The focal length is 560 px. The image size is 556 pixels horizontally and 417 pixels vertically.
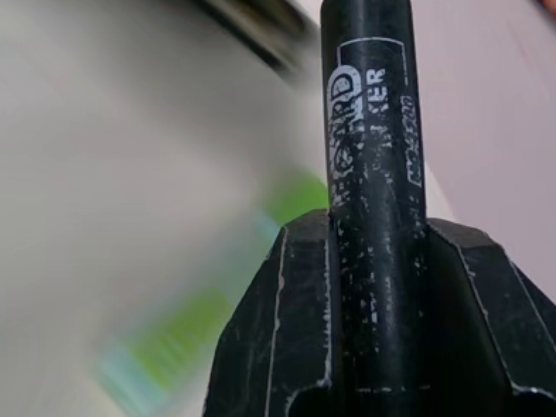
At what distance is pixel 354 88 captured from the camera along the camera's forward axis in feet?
0.33

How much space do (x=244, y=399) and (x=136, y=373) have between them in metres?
0.12

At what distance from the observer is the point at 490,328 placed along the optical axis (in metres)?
0.06

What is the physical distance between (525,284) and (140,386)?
0.430ft

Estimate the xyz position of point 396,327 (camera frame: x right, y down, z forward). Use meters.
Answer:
(0.017, 0.017, 0.081)

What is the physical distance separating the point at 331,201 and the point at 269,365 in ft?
0.14

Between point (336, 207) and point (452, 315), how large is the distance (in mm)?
28

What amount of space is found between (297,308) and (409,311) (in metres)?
0.02

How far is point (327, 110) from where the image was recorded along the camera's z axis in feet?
0.35

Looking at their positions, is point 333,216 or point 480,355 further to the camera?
point 333,216

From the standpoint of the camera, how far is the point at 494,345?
0.06 meters

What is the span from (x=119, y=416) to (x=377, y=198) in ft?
0.37

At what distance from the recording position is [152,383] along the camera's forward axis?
0.17m

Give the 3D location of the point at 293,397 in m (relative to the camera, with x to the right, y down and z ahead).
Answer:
(0.002, 0.019, 0.058)

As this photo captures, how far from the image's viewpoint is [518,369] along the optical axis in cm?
5.9

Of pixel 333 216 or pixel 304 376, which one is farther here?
pixel 333 216

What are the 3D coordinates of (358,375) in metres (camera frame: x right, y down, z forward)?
(0.011, 0.023, 0.080)

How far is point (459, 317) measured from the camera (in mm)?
71

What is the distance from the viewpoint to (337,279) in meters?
0.08

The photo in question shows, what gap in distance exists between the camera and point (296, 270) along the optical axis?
0.08 metres
